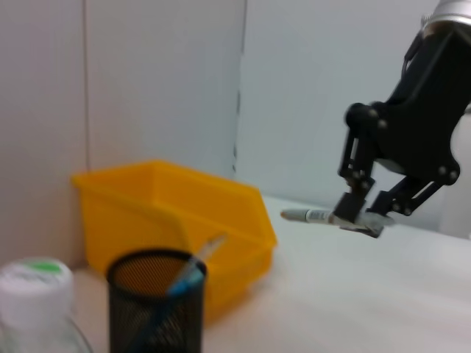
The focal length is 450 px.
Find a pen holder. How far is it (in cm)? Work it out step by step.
Location: (152, 320)
Endpoints: (109, 301), (202, 301)
Apparent span = 202 - 109 = 93 px
Actual span: about 7.3 cm
Depth = focal length * actual span / apparent span = 450 * 7.3 / 93 = 35.3 cm
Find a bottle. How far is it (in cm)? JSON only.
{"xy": [37, 286], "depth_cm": 19.3}
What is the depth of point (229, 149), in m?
0.910
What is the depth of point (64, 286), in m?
0.198
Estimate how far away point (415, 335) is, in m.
0.484
